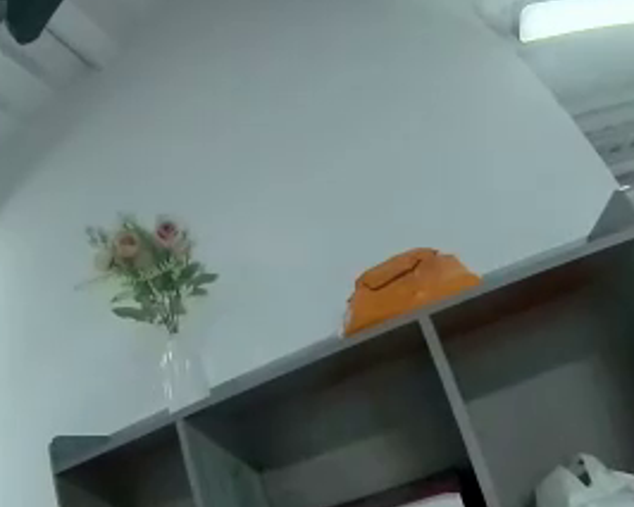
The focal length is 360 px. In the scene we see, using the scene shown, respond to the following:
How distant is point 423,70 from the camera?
680mm

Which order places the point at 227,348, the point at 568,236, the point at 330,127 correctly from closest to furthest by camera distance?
1. the point at 568,236
2. the point at 227,348
3. the point at 330,127

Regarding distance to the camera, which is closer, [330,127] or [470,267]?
[470,267]

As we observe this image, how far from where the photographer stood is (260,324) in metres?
0.566

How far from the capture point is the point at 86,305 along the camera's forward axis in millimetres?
797

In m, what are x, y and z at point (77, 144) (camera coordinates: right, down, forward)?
(-0.795, -0.404, 1.185)

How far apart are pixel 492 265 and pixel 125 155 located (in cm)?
94.8

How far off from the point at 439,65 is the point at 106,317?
83.2 cm

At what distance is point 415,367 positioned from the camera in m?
0.431

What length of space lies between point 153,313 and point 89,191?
671mm

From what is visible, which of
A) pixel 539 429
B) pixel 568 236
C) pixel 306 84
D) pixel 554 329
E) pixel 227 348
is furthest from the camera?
pixel 306 84

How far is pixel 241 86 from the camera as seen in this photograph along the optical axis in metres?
0.875

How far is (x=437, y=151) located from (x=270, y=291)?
1.143 ft

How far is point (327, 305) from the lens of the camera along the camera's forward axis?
20.99 inches

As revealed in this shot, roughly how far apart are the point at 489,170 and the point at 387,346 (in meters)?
0.334

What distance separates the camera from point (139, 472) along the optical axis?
1.758 ft

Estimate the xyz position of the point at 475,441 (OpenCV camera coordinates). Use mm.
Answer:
(138, 159, 263)

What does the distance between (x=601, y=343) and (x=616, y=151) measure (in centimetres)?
343.3

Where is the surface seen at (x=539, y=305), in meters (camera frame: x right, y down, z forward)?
(0.276, 0.052, 0.398)

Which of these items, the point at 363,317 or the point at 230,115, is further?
the point at 230,115

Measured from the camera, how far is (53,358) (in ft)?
2.601

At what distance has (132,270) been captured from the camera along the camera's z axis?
50.5cm

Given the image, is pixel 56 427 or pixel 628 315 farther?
pixel 56 427
